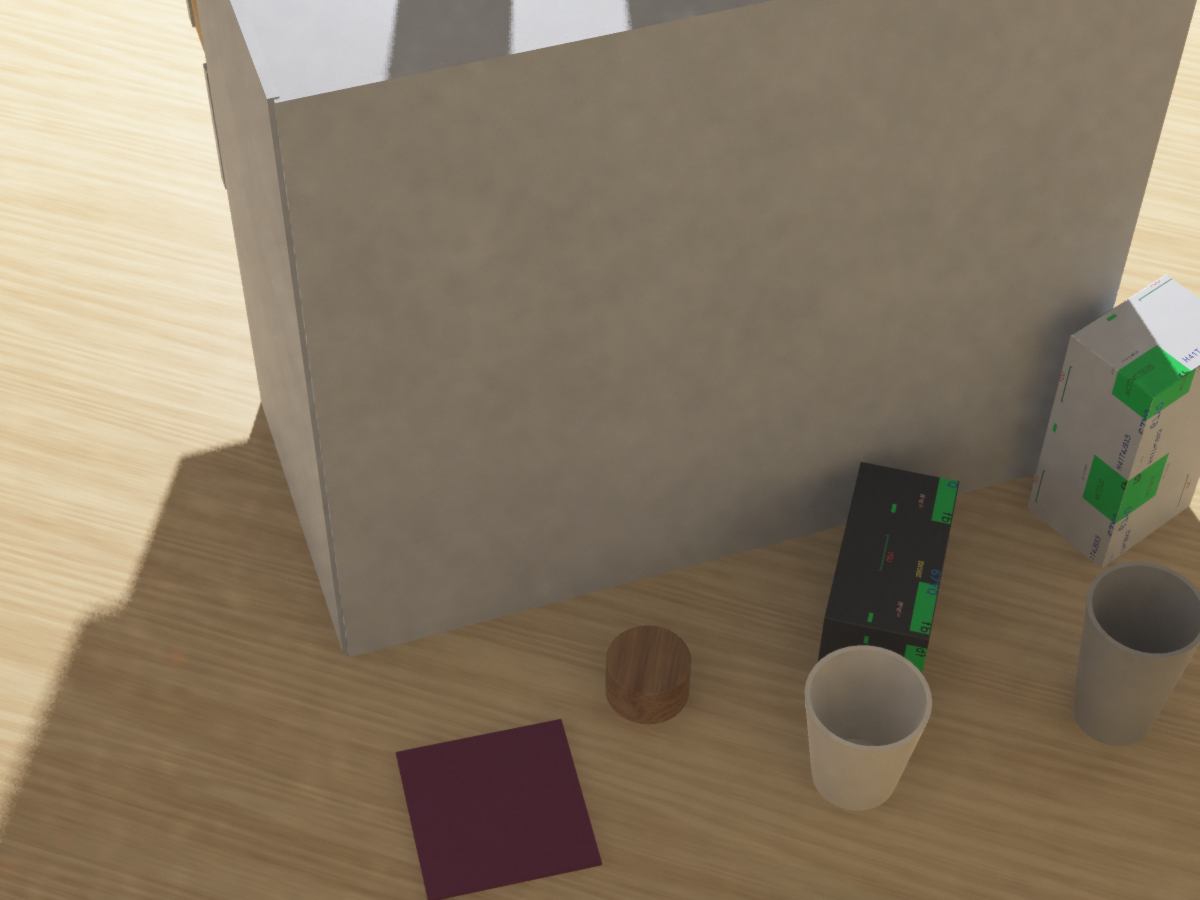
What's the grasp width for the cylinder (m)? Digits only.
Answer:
0.05
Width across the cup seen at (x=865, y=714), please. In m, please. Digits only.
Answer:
0.07
